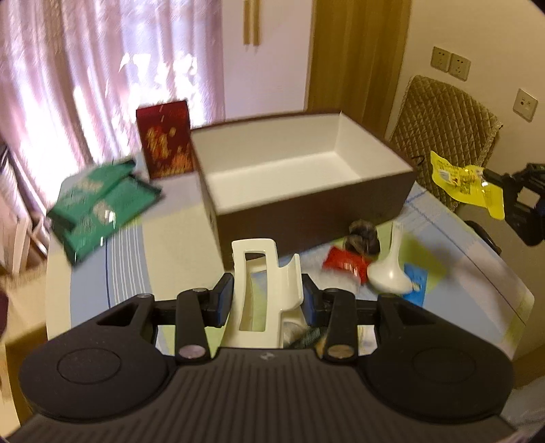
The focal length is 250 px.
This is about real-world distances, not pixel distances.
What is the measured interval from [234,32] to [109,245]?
1.138 meters

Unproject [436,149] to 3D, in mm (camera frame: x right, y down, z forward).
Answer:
(647, -257, 787)

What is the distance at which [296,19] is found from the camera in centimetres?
61.5

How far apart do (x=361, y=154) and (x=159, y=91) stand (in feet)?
4.067

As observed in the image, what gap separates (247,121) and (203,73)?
42.98 inches

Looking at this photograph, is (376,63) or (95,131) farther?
(95,131)

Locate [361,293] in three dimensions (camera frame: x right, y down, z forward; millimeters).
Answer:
(135, 109, 333)

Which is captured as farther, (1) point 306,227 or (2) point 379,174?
(2) point 379,174

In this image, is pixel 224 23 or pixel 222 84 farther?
pixel 222 84

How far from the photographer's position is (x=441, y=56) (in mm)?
646

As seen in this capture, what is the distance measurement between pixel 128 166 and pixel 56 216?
19.8 cm

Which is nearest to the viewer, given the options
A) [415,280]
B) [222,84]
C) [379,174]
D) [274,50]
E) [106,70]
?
[415,280]

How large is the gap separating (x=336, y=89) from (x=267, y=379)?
89.7cm

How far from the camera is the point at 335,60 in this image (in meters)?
0.690

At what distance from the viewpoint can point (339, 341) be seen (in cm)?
6.4

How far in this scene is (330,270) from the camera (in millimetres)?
335

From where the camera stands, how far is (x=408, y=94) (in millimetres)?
816

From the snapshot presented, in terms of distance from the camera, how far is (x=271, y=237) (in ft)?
1.090

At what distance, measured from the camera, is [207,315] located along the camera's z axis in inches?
3.64

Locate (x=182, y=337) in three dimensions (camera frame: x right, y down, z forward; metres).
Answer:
(-0.025, 0.035, 0.065)

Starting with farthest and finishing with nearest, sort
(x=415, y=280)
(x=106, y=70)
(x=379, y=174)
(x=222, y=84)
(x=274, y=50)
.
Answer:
(x=222, y=84)
(x=106, y=70)
(x=274, y=50)
(x=379, y=174)
(x=415, y=280)

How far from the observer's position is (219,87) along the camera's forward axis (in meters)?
1.369

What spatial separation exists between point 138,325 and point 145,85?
1483 millimetres
